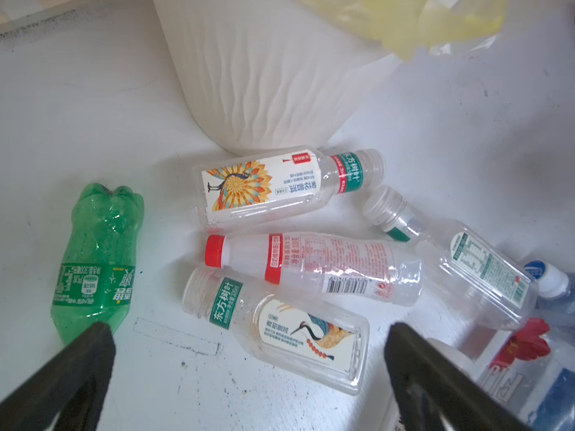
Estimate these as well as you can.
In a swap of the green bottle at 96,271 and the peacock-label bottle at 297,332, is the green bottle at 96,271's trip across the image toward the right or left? Right.
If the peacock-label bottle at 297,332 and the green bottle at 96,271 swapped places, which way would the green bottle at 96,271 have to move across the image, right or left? Right.
